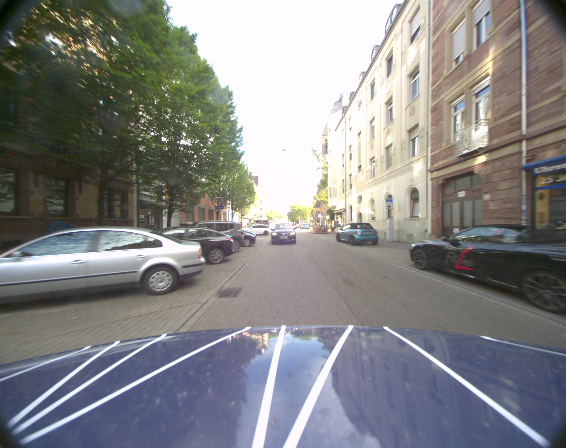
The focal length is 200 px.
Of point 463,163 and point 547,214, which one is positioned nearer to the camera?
point 547,214

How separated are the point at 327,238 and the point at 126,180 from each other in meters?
16.5

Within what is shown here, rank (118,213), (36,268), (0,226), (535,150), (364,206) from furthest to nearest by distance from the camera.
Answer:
(364,206), (118,213), (0,226), (535,150), (36,268)

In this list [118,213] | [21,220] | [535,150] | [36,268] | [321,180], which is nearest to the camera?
[36,268]

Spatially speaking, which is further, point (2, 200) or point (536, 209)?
point (2, 200)

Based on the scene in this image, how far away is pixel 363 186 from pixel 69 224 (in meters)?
22.4

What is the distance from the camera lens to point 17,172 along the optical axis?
8.82 metres

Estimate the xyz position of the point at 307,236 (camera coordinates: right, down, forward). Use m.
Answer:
(2.77, 1.20, 23.60)

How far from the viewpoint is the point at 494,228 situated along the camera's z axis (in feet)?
24.6

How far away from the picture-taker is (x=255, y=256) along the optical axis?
10.5m

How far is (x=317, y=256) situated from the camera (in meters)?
9.83

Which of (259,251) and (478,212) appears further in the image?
(259,251)

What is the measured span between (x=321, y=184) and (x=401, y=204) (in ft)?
116

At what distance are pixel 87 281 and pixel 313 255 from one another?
8.10 m

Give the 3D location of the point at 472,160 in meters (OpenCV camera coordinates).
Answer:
(7.95, -2.76, 8.37)

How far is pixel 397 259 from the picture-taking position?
27.4 ft

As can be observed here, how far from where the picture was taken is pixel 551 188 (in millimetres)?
6643

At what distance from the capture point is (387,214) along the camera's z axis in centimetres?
1611

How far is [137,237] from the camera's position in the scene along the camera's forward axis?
4422mm

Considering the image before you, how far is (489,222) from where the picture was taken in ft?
25.3

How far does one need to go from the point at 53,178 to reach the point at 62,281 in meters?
10.9

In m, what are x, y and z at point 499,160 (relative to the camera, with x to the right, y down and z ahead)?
(7.87, -2.39, 7.25)

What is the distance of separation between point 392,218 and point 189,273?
1489 centimetres
